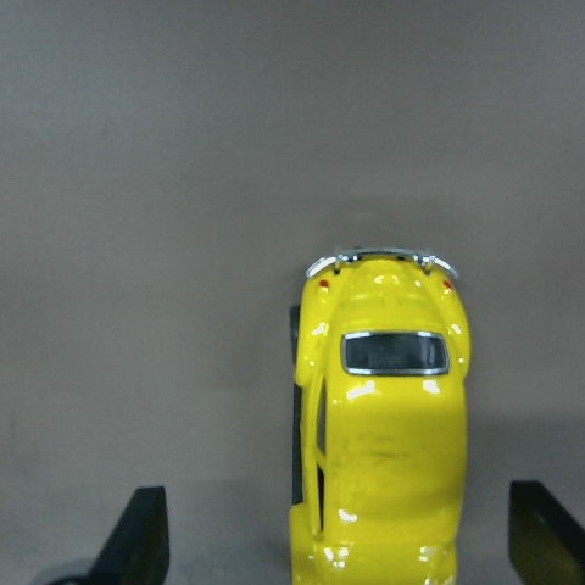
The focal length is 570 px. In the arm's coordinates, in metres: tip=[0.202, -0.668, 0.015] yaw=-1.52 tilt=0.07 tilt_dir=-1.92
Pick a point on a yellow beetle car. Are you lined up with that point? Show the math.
Yellow beetle car: at (388, 425)
Going straight down, the gripper lands at: (334, 496)
Offset right in the picture: about 0.010 m
Offset up in the picture: about 0.027 m
Picture right, in the arm's axes = (cos(yaw), sin(yaw)) = (cos(-1.52), sin(-1.52)) = (0.051, -0.999)
Picture up, in the arm's axes = (-sin(yaw), cos(yaw)) = (0.999, 0.051)
Move = offset right * picture right + offset up * picture up = 0.010 * (0.051, -0.999) + 0.027 * (0.999, 0.051) = (0.027, -0.009) m
Goal = tip + move = (0.202, -0.668) + (0.027, -0.009) = (0.229, -0.677) m
Length of the move = sqrt(0.027^2 + (-0.009)^2) = 0.028 m
Lined up (within 0.02 m)? 0.028 >= 0.02, so no
